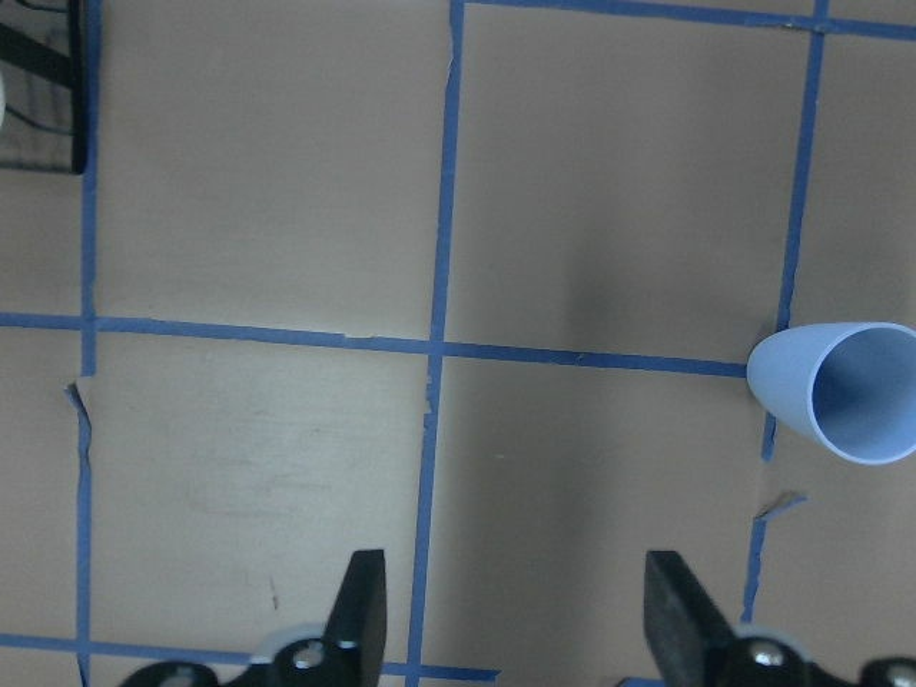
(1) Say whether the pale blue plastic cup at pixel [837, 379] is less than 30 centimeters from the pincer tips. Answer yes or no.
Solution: no
